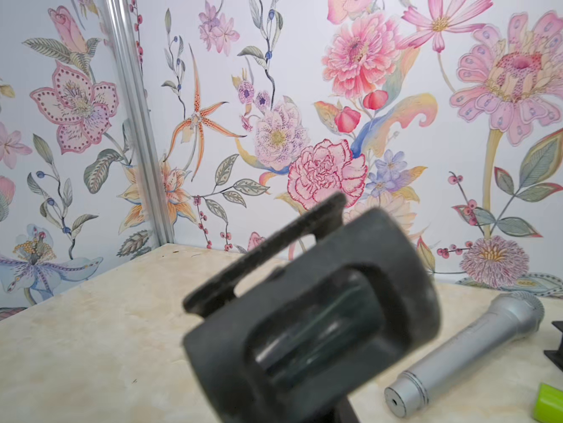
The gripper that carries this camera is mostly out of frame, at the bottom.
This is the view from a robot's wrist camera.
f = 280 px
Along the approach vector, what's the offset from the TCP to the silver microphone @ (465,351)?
15.3 centimeters
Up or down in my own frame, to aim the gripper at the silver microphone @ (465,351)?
down
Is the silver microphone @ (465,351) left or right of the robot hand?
right
